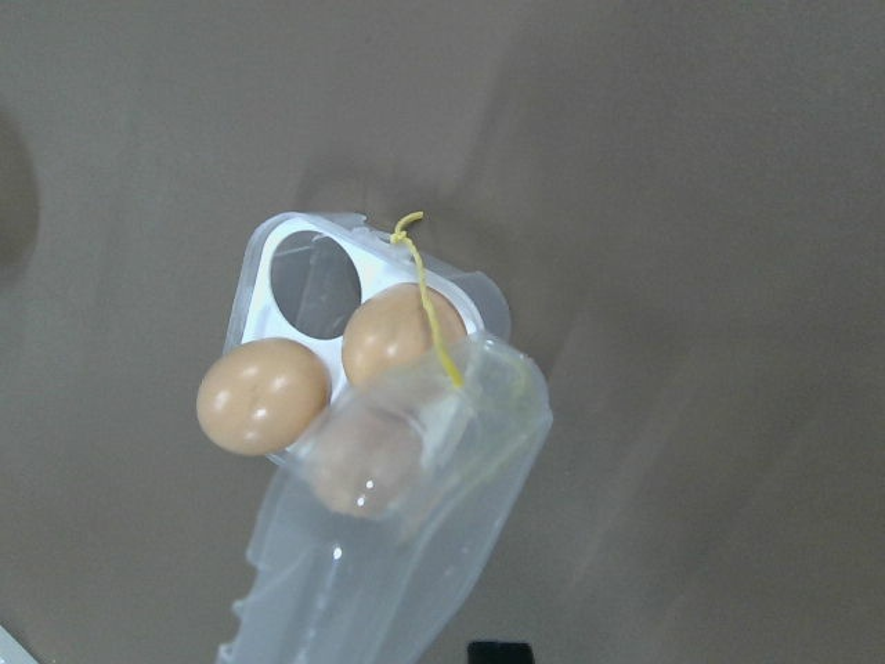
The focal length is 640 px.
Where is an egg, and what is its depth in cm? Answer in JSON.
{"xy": [266, 390], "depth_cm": 23.3}
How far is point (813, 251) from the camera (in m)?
0.198
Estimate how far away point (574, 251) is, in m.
0.230
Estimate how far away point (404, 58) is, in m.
0.241
